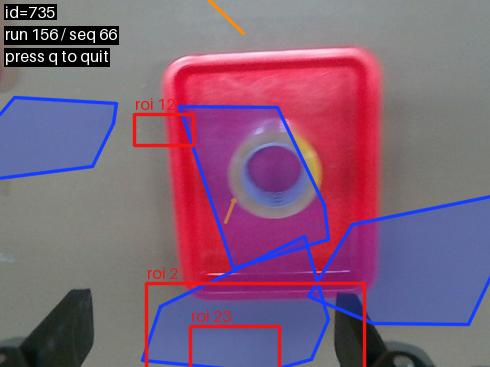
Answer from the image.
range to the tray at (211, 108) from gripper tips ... 0.395 m.
